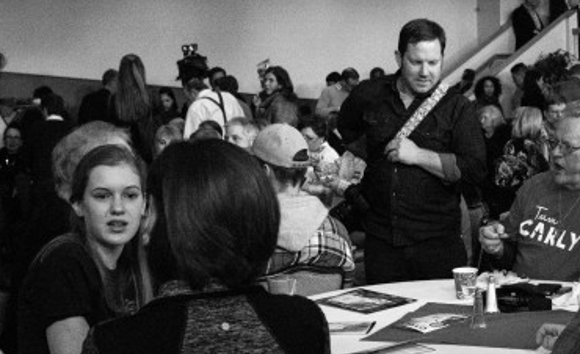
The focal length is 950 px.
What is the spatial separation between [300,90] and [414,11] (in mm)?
2467

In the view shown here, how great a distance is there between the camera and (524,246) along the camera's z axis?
10.9 feet

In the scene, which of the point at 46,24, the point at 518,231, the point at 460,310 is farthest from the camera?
the point at 46,24

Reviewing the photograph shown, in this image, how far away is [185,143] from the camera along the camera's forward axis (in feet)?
5.77

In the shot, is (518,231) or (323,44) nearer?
(518,231)

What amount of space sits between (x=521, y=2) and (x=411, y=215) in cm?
1162

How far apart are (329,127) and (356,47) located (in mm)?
4957

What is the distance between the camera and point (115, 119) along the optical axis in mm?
6389

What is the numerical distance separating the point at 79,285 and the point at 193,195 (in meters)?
0.72

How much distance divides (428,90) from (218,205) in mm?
2164

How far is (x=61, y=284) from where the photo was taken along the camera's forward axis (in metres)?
2.24

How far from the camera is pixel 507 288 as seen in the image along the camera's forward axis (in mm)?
2780

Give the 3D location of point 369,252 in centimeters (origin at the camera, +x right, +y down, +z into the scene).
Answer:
(31, 30, 371)

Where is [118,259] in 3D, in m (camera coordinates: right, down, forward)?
(-0.46, 0.22, 2.60)

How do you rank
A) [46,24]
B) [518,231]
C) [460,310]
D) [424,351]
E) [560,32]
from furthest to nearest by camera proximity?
[560,32] → [46,24] → [518,231] → [460,310] → [424,351]

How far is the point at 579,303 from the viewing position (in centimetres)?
273

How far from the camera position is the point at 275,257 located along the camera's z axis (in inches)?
120

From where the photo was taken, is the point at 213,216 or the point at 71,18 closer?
the point at 213,216

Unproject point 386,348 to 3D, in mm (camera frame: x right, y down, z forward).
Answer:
(241, 431, 2363)

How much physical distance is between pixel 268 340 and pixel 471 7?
1352 centimetres

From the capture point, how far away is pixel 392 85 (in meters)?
3.75

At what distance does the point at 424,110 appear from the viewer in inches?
143

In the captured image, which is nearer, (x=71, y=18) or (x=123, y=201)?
(x=123, y=201)
